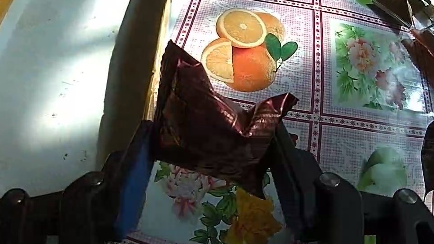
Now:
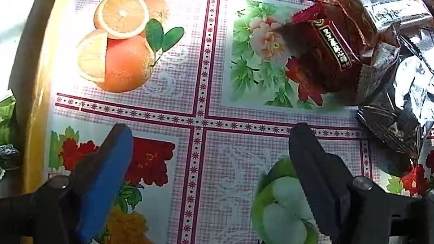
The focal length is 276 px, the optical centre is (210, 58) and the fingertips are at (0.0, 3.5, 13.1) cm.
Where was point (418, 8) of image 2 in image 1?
out of view
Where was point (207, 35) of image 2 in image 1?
[316, 49]
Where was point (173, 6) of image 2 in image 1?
[285, 24]
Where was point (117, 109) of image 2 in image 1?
[247, 105]
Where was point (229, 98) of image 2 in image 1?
[337, 100]
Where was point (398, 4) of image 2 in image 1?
out of view
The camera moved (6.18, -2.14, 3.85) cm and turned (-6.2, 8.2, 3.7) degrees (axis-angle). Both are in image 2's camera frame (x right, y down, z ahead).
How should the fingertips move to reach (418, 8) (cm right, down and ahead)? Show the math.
In image 1: out of view, so can't triangulate
Depth by eye ≈ 22.2 cm
Right of the camera ≈ 21.4 cm
Down from the camera ≈ -5.2 cm
Offset = (right, down, depth) − fingertips = (21.4, -5.2, 22.2) − (0.0, 3.5, 13.1) = (21.4, -8.7, 9.1) cm
Is that point where the fingertips would close? no
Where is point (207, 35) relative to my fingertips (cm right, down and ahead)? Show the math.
In image 1: (316, 49)
Lens distortion: too large to triangulate
Depth by eye ≈ 20.7 cm
Right of the camera = (x − centre x) × depth / focal length = (207 − 210) × 20.7 / 276 = -0.2 cm
Down from the camera = (y − centre y) × depth / focal length = (35 − 58) × 20.7 / 276 = -1.7 cm
Offset = (right, down, depth) − fingertips = (-0.2, -1.7, 20.7) − (0.0, 3.5, 13.1) = (-0.2, -5.2, 7.6) cm
Is that point where the fingertips would close? no
